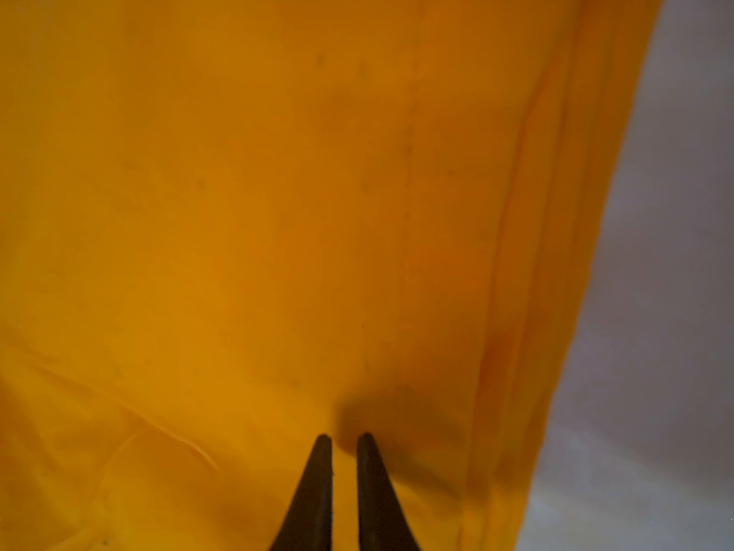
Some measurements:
1. Give me the depth of point (517, 350). Give it in inches. Digits only.
3.3
2. What is the direct line distance between point (201, 352) and point (503, 320)? Give it in inches. Digits only.
3.7
3. Can you tell how far point (503, 320) is from the camera? Give it in inches. Digits only.
3.2
